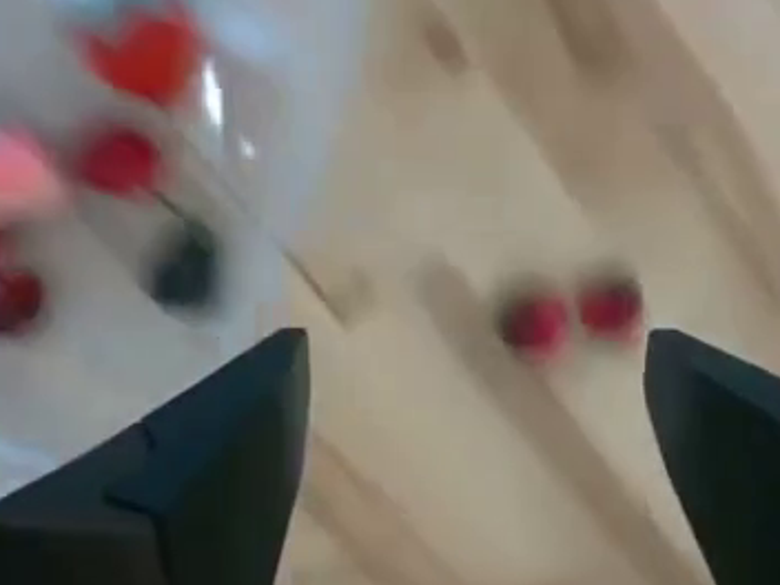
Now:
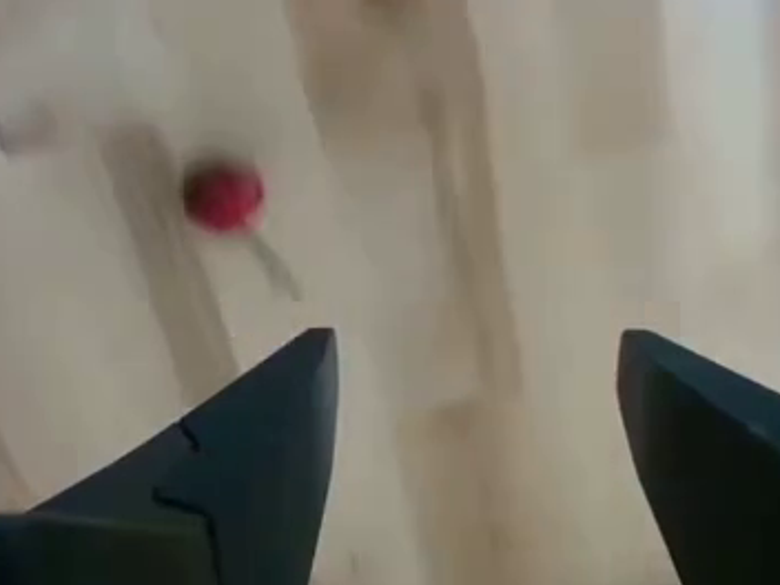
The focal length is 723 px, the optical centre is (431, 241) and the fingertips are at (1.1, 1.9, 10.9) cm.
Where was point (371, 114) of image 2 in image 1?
[621, 171]
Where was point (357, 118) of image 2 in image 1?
[610, 181]
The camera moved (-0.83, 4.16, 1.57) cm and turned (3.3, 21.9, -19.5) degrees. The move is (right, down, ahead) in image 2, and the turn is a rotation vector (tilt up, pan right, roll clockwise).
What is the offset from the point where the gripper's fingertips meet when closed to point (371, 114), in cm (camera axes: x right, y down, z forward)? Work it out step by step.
Match in image 1: (621, 171)
Lens distortion: small
Without the rotation = (621, 171) rotated by (-3.3, -21.9, 19.5) degrees = (350, 233)
Shift in y = 233 - 114 = 119 px
Pixels from centre = 233 - 241 = -8 px
Depth = (focal length * move down - pixels from centre * move ahead) / shift = (723 * 4.16 - (-8) * 1.57) / 119 = (3007.68 - (-12.56)) / 119 = 3020.24 / 119 = 25.4 cm
Right of the camera = (x - centre x) * depth / focal length = (371 - 431) * 25.4 / 723 = -2.1 cm
Down from the camera = (y - centre y) * depth / focal length = (114 - 241) * 25.4 / 723 = -4.5 cm
Offset = (right, down, depth) - fingertips = (-2.1, -4.5, 25.4) - (1.1, 1.9, 10.9) = (-3.2, -6.4, 14.5) cm
Would the fingertips close on that exact spot? no
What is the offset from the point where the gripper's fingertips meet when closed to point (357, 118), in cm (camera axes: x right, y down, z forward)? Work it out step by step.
Match in image 1: (610, 181)
Lens distortion: small
Without the rotation = (610, 181) rotated by (-3.3, -21.9, 19.5) degrees = (337, 239)
Shift in y = 239 - 118 = 121 px
Pixels from centre = 239 - 241 = -2 px
Depth = (focal length * move down - pixels from centre * move ahead) / shift = (723 * 4.16 - (-2) * 1.57) / 121 = (3007.68 - (-3.14)) / 121 = 3010.82 / 121 = 24.9 cm
Right of the camera = (x - centre x) * depth / focal length = (357 - 431) * 24.9 / 723 = -2.5 cm
Down from the camera = (y - centre y) * depth / focal length = (118 - 241) * 24.9 / 723 = -4.2 cm
Offset = (right, down, depth) - fingertips = (-2.5, -4.2, 24.9) - (1.1, 1.9, 10.9) = (-3.6, -6.1, 14.0) cm
Would the fingertips close on that exact spot? no
